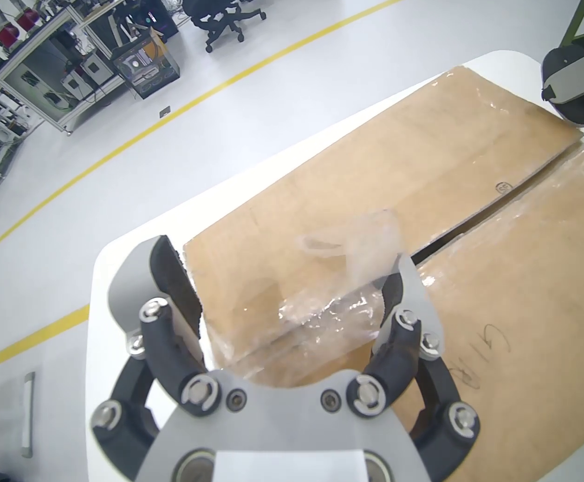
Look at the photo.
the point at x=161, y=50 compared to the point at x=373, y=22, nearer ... point at x=373, y=22
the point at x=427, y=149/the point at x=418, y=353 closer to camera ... point at x=418, y=353
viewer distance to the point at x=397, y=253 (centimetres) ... 11.8
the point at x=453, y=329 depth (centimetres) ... 12.6
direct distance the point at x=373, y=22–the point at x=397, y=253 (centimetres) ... 234.9
